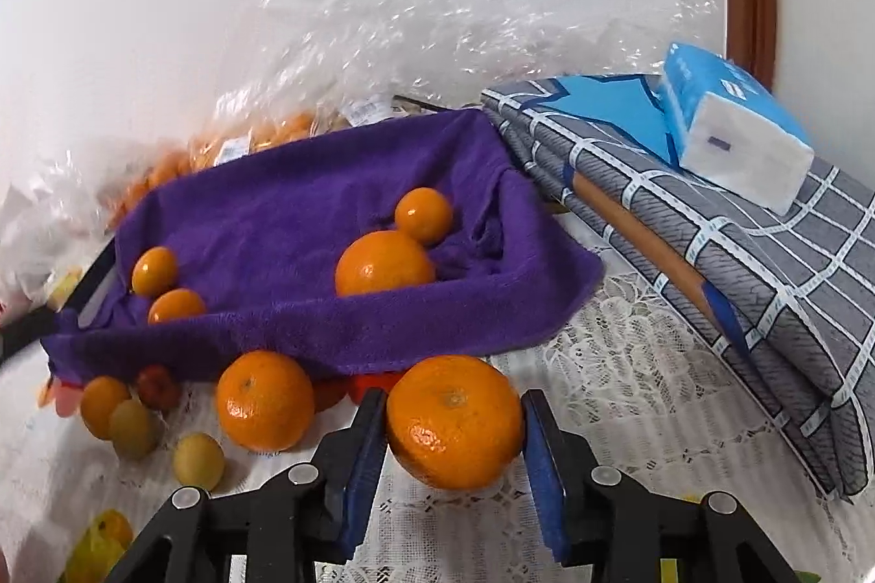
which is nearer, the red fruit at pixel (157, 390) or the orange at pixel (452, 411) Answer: orange
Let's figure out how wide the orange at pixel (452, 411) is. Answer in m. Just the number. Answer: 0.037
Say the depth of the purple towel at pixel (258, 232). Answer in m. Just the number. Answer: 0.261
